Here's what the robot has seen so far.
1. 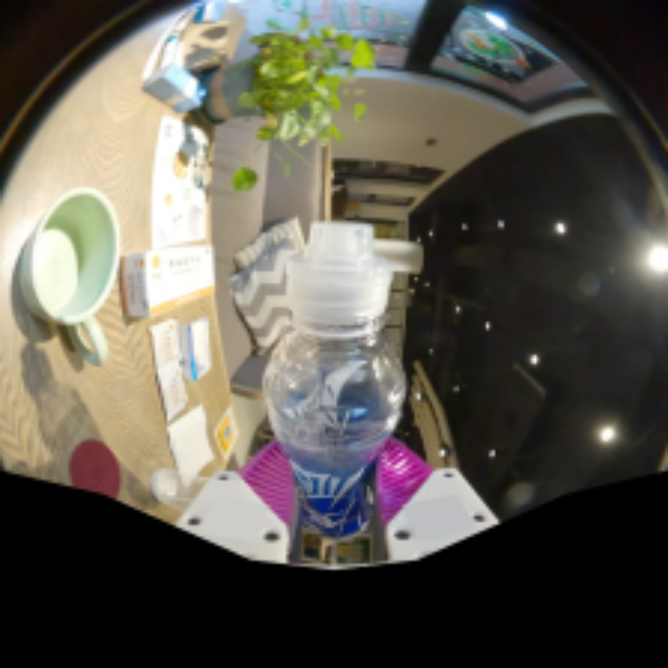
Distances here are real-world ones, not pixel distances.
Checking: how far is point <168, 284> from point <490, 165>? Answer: 342.9 centimeters
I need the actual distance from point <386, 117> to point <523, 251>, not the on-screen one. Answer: 193.6 centimeters
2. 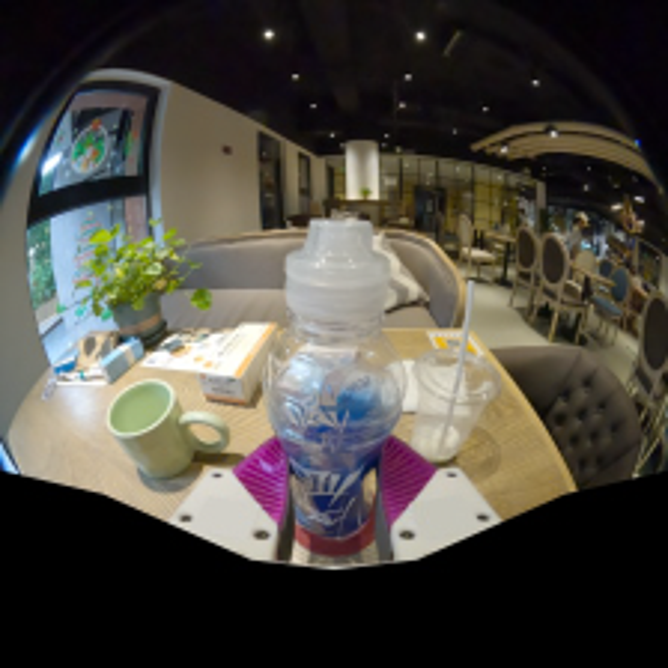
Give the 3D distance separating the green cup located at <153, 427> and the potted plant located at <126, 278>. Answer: 38.2 centimeters
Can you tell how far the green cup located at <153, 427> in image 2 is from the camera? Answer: 19.4 centimeters
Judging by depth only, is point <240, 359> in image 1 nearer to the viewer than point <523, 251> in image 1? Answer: Yes
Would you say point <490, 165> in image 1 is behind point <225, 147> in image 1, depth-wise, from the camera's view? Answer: Yes
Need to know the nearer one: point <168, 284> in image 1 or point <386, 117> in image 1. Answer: Point <168, 284> in image 1
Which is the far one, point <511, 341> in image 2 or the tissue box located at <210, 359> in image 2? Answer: Point <511, 341> in image 2
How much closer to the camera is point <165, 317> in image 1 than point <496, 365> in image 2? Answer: 9.2 centimeters
